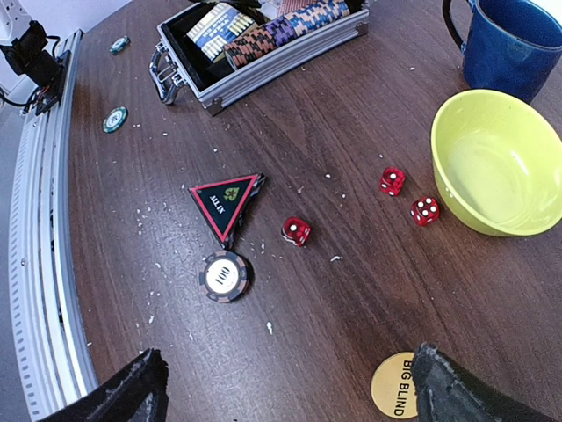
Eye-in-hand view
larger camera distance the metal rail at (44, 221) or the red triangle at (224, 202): metal rail
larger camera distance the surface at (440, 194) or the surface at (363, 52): surface at (363, 52)
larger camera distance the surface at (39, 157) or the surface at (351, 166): surface at (39, 157)
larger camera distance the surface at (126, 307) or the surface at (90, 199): surface at (90, 199)
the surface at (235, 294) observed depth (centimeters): 20.9
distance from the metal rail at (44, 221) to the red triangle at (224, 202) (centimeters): 27.1
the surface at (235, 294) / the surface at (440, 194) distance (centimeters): 16.3
